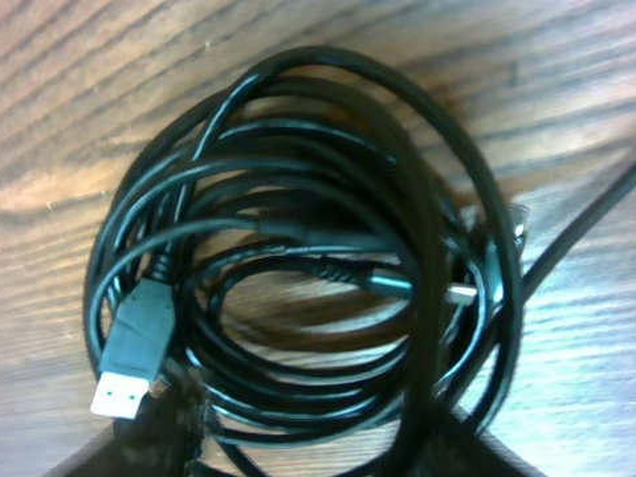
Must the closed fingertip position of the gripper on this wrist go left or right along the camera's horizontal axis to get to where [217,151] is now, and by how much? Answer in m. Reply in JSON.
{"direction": "left", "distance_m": 0.025}

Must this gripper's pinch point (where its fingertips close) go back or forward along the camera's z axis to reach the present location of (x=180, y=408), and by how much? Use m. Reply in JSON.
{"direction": "back", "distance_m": 0.021}

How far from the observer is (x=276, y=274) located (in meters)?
0.144

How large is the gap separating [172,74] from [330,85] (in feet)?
0.155

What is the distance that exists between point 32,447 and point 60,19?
207 millimetres

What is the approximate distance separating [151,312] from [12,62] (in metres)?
0.090

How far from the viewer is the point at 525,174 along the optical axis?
4.59 inches

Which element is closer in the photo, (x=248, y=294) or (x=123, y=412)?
(x=123, y=412)

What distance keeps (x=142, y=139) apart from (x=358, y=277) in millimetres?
79

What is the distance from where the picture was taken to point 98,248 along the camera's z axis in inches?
4.95

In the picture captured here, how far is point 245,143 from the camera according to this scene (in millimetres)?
116

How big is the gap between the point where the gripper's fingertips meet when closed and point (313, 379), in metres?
0.045

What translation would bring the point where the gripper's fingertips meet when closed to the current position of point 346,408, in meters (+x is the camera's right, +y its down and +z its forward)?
(0.011, 0.017, 0.036)

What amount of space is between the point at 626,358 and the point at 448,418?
9.6 centimetres

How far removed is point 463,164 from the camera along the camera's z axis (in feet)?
0.363

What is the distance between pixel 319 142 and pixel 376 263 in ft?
0.122

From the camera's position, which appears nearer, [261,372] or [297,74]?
[297,74]

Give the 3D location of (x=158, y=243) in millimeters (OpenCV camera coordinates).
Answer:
(-43, 1, 115)

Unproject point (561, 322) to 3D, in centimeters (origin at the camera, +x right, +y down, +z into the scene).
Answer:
(7.5, 2.6, 13.3)

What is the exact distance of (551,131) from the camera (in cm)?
11.1

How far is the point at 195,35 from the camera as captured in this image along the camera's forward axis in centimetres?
11.6

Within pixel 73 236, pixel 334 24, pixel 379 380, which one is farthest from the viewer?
pixel 73 236

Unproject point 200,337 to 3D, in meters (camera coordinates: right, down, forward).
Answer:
(-0.037, 0.031, 0.135)

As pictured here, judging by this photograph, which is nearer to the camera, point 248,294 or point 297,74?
point 297,74

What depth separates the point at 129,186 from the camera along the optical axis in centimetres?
12.7

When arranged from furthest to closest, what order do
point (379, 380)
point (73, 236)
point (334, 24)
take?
point (73, 236)
point (379, 380)
point (334, 24)

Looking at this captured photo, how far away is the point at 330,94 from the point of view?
11.0 cm
